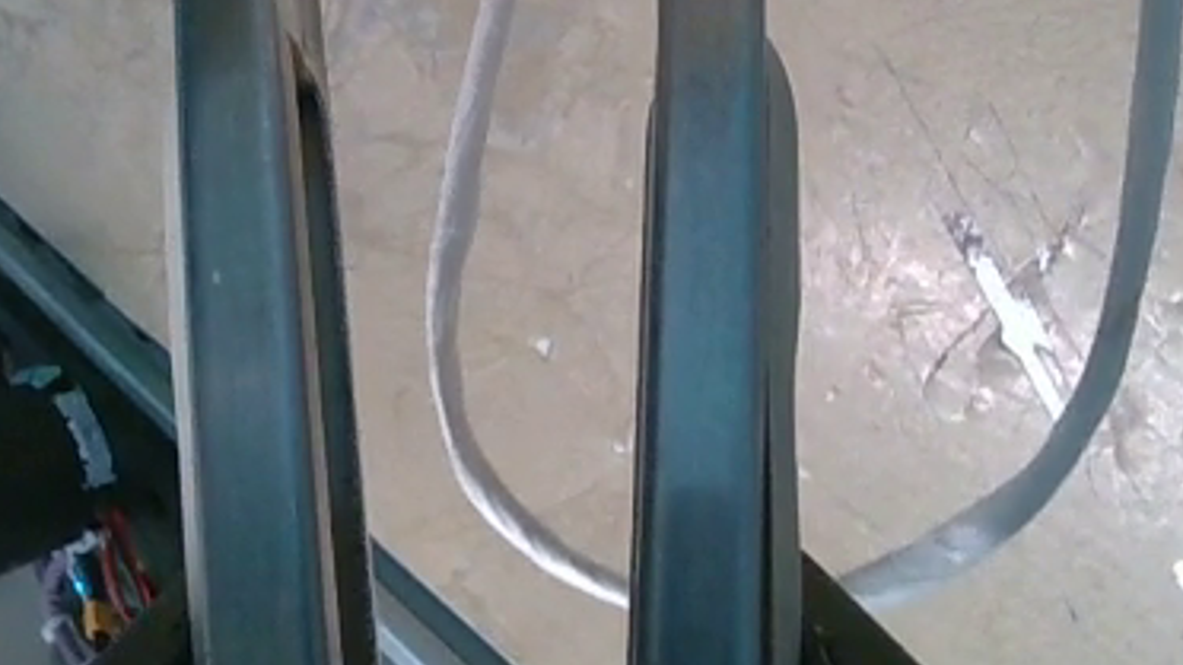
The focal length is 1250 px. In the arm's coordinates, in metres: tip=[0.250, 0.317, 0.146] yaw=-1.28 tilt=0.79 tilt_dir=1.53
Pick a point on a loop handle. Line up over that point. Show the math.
Loop handle: pixel (1159, 68)
Spot straight below the gripper: (1121, 233)
Gap right in the image ≈ 0.002 m
Gap up in the image ≈ 0.025 m
Image right, in the arm's axes = (cos(yaw), sin(yaw)) = (cos(-1.28), sin(-1.28)) = (0.287, -0.958)
Image up, in the arm's axes = (-sin(yaw), cos(yaw)) = (0.958, 0.287)
Move = gap right × image right + gap up × image up = 0.002 × (0.287, -0.958) + 0.025 × (0.958, 0.287) = (0.025, 0.005) m
Target = tip + move = (0.250, 0.317) + (0.025, 0.005) = (0.275, 0.322) m
Length of the move = √(0.025² + 0.005²) = 0.025 m
Already lined up (within 0.02 m)? 0.025 ≥ 0.02, so no
